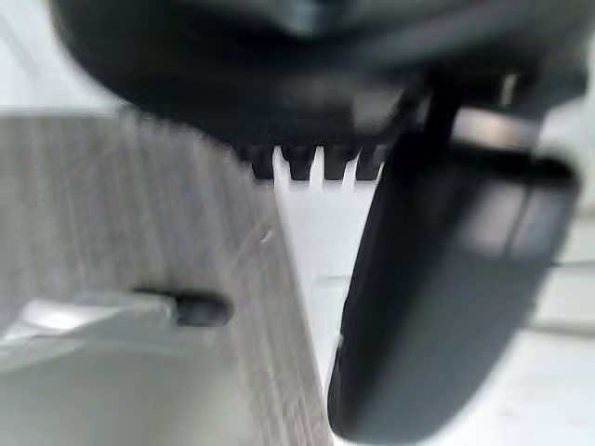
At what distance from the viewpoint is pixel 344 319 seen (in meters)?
0.071

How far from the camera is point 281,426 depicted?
0.602 meters

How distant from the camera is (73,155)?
20.91 inches

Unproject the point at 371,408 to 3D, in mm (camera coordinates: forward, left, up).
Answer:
(64, -14, -39)

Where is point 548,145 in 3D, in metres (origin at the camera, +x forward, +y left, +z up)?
(0.164, -0.140, 0.054)

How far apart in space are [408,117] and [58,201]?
0.672m

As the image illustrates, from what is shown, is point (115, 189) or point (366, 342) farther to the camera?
point (115, 189)

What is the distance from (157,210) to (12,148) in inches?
10.43

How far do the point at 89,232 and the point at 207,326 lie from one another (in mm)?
284

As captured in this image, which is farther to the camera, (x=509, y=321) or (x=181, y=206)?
(x=181, y=206)

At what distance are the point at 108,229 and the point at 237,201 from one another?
25.2 centimetres

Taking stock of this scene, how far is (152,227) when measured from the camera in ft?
1.841

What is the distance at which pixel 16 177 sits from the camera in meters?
0.495

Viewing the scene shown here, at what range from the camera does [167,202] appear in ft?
1.899

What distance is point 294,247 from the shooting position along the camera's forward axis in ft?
1.860

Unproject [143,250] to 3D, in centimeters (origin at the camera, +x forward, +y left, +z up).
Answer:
(54.9, 32.9, -2.7)

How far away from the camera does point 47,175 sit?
0.512 metres

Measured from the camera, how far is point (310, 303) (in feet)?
1.786

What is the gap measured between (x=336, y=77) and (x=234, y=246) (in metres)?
0.596

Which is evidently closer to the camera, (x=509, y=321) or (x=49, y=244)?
(x=509, y=321)

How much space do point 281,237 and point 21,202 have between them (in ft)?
1.573
